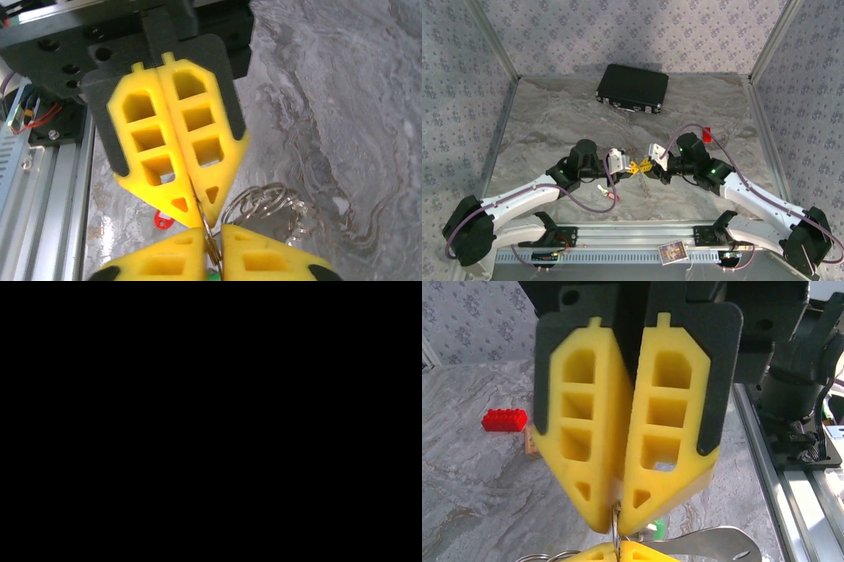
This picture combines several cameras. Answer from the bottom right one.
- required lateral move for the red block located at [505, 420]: Left
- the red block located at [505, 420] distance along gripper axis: 35.0 cm
